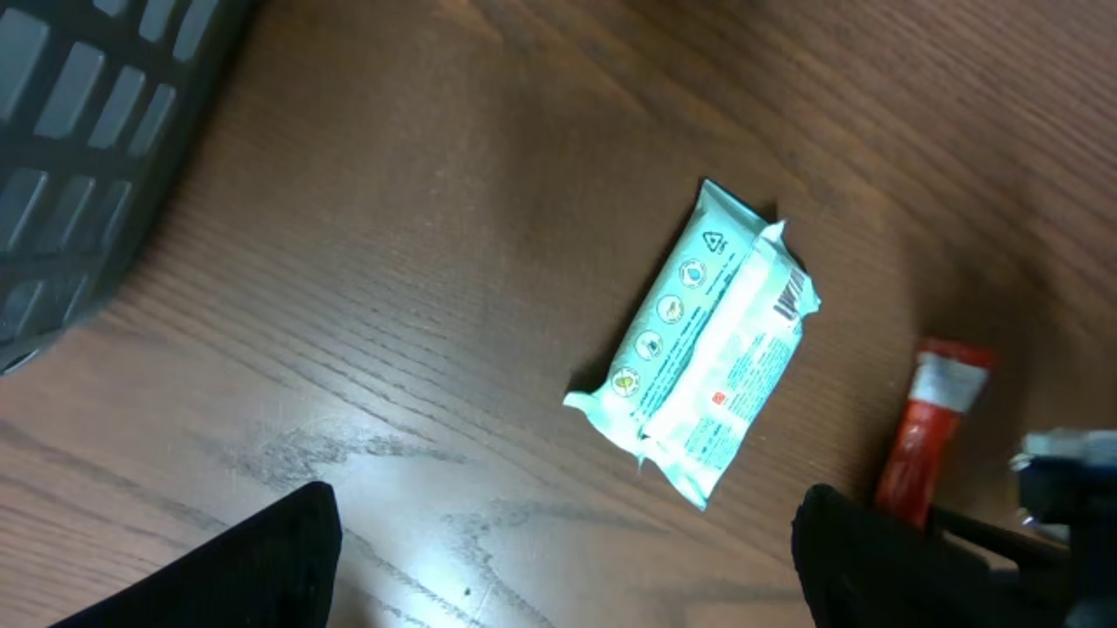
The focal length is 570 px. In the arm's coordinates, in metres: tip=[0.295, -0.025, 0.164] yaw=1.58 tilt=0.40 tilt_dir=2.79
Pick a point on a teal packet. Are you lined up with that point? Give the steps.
Teal packet: at (716, 332)
Where the gripper would land: (505, 355)
Offset right in the picture: about 0.092 m
Offset up in the picture: about 0.013 m
Picture right, in the arm's axes = (cos(yaw), sin(yaw)) = (cos(1.58), sin(1.58)) = (-0.009, 1.000)
Picture up, in the arm's axes = (-sin(yaw), cos(yaw)) = (-1.000, -0.009)
Move = offset right * picture right + offset up * picture up = 0.092 * (-0.009, 1.000) + 0.013 * (-1.000, -0.009) = (-0.014, 0.092) m
Target = tip + move = (0.295, -0.025) + (-0.014, 0.092) = (0.281, 0.067) m
Distance to move = sqrt((-0.014)^2 + 0.092^2) = 0.093 m
Lined up (within 0.02 m)? 0.093 >= 0.02, so no
